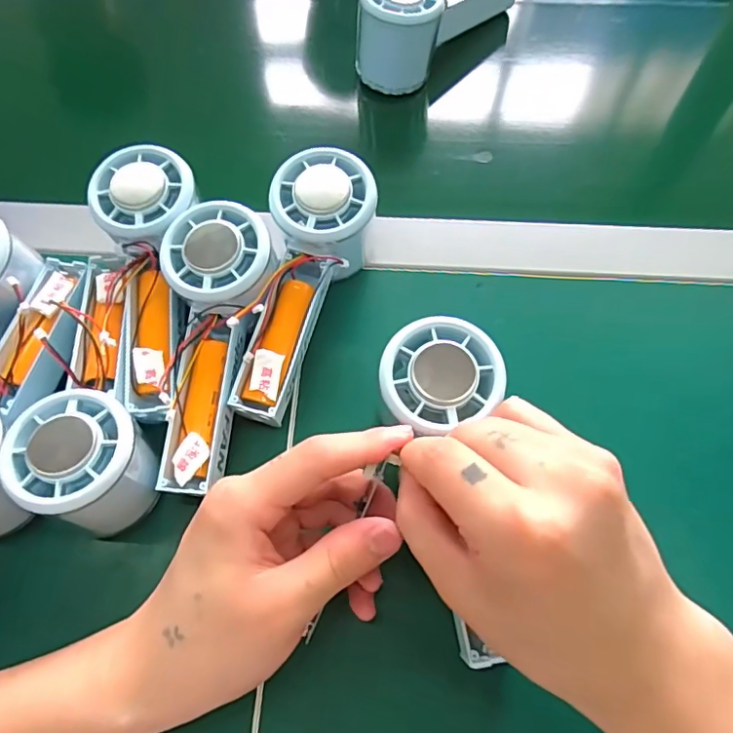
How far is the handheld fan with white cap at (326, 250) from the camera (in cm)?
31.0
